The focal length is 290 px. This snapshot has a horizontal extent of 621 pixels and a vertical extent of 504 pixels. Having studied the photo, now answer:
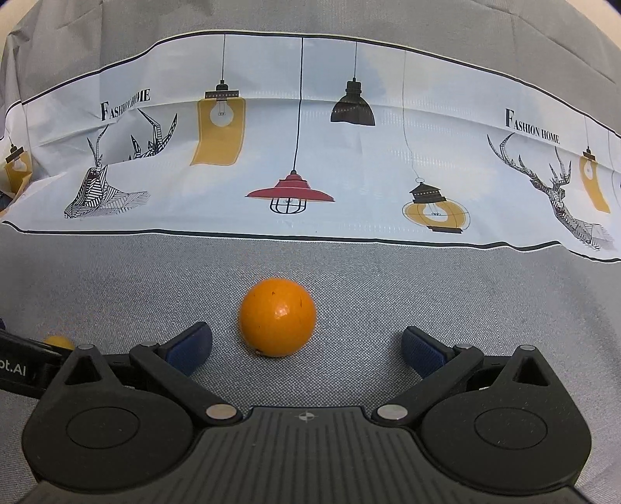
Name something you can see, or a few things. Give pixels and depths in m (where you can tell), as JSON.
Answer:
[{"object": "grey cloth", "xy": [388, 287], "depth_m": 0.178}, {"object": "printed cloth band", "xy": [349, 163]}, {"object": "orange", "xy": [276, 317], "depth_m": 0.127}]

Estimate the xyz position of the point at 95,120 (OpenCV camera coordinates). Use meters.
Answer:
(-0.319, -0.209, 0.310)

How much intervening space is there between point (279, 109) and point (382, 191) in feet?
0.560

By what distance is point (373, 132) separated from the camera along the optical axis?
1.079ft

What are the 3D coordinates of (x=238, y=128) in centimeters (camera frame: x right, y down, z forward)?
(-8.6, -16.3, 32.8)

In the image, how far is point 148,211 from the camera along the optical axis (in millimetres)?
247

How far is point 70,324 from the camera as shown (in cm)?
14.0

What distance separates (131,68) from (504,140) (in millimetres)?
535

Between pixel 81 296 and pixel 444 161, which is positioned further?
pixel 444 161

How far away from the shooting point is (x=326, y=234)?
222 mm

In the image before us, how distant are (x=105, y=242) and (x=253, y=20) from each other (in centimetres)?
30.4

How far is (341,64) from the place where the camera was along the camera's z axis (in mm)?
305

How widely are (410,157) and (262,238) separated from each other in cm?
21.1

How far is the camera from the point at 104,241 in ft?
0.691

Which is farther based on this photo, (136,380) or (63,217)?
(63,217)

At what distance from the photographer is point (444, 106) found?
324 millimetres

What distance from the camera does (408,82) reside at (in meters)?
0.315

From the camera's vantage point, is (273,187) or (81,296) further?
(273,187)
